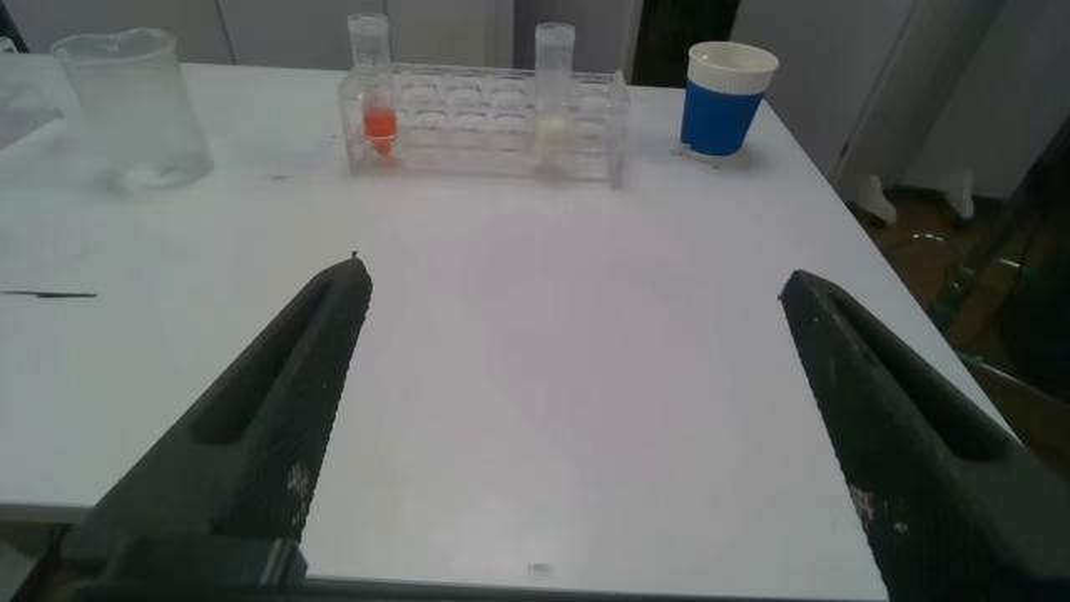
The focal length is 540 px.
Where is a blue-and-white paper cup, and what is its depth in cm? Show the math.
Pixel: (729, 67)
Opposite edges: (724, 155), (735, 43)
Size in the image = √((735 - 724)² + (155 - 43)²) = 113 px
Actual size ≈ 10.2 cm
Distance = focal length × actual size / size in the image = 540 × 10.2 / 113 = 48.7 cm
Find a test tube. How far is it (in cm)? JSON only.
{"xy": [370, 25], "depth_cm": 43.1}
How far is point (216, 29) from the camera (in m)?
1.293
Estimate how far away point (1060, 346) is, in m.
1.222
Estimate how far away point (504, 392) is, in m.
0.311
